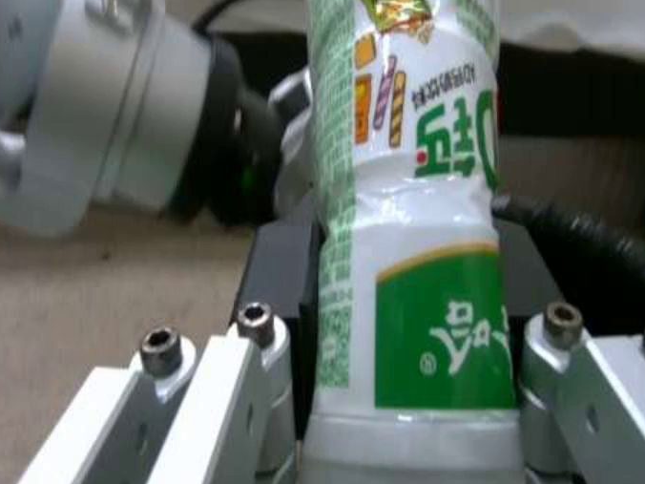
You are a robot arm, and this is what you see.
[request] how far is it the spot at pixel <635, 214> to the spot at pixel <300, 53>
(in cm)
[reply] 77.5cm
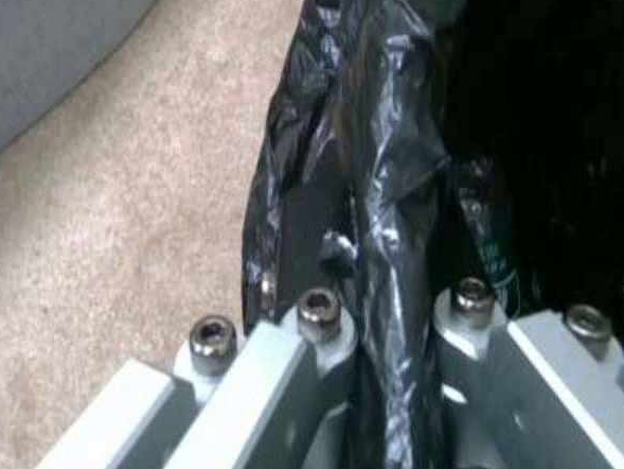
[request] how far is it the spot at pixel <35, 445> to the spot at pixel <102, 213>
(in cm)
[reply] 16.0cm
